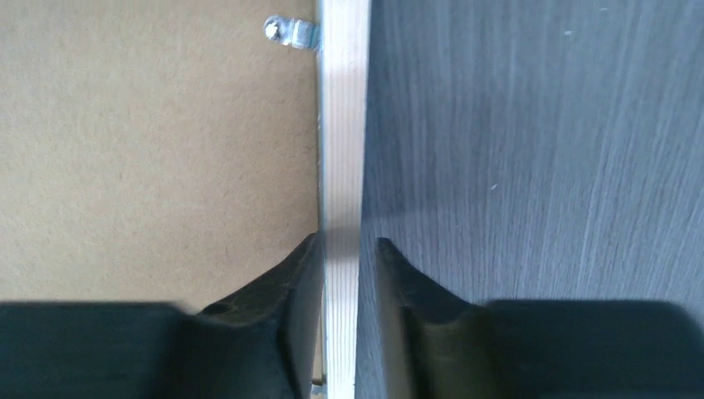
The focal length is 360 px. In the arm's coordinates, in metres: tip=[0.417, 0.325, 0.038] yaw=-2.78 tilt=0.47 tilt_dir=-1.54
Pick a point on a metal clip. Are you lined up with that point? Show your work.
Metal clip: at (294, 32)
Where the gripper would land: (346, 240)
Error right in the picture ~ -0.016 m
Error up in the picture ~ 0.079 m
Picture right, in the arm's axes = (cos(yaw), sin(yaw)) = (cos(-2.78), sin(-2.78)) = (-0.935, -0.354)
Picture up, in the arm's axes = (-sin(yaw), cos(yaw)) = (0.354, -0.935)
Move = error right * picture right + error up * picture up = -0.016 * (-0.935, -0.354) + 0.079 * (0.354, -0.935) = (0.043, -0.068) m
New position = tip + move = (0.417, 0.325) + (0.043, -0.068) = (0.460, 0.257) m
Distance to move = sqrt(0.043**2 + (-0.068)**2) = 0.080 m
Lined up (within 0.02 m)? 0.080 >= 0.02, so no
